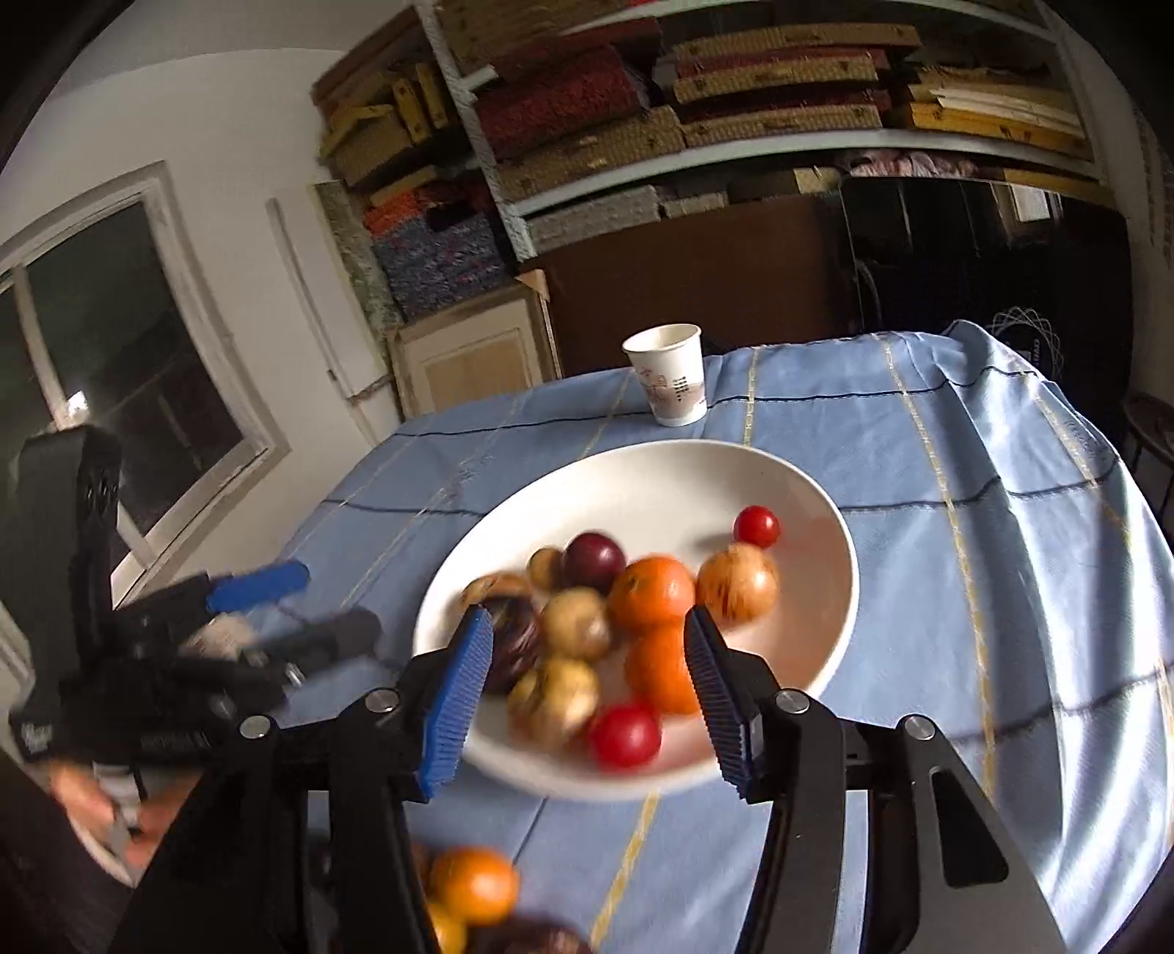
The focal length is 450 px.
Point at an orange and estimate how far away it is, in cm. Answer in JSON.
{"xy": [654, 593], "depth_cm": 21.4}
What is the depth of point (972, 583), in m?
0.186
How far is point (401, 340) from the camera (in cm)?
146.1
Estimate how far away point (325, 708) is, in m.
0.268
